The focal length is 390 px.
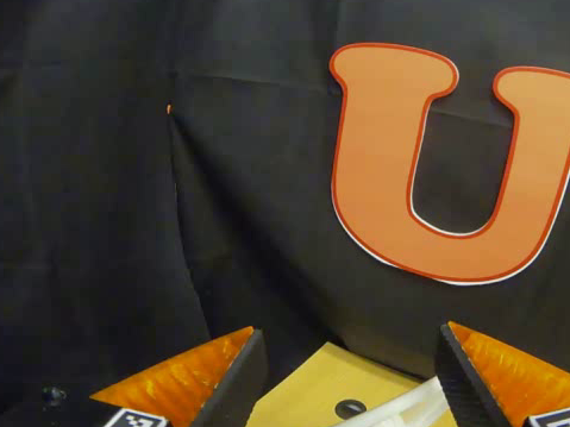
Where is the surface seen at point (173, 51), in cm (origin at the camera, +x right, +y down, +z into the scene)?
(-19.5, -28.8, 55.2)

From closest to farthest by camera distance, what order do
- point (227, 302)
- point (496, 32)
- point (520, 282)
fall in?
point (496, 32) → point (520, 282) → point (227, 302)

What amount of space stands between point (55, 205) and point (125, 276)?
7.87 inches

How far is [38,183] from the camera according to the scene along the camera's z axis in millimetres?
491

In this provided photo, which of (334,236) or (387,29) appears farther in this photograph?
(334,236)

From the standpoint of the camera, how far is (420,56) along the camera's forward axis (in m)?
0.35

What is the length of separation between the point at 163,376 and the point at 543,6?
1.442 feet

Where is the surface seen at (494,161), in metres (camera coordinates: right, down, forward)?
(0.209, -0.057, 0.337)

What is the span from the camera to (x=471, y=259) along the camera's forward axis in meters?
0.38

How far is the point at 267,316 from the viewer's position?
2.186ft

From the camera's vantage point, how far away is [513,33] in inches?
11.38

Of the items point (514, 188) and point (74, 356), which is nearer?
point (514, 188)

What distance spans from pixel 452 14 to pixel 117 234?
61.7 cm

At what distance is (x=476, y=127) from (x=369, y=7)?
0.668 ft

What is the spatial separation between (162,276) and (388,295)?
1.429 ft

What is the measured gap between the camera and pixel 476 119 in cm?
33.7

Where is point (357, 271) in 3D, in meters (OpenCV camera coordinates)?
(0.091, 0.086, 0.478)

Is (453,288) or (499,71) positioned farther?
(453,288)

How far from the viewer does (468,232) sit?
14.65 inches

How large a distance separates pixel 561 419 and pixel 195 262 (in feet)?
2.15

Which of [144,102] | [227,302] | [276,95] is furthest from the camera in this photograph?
[227,302]

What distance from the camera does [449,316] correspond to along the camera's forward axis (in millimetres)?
418

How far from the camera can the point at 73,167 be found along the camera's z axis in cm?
52.4
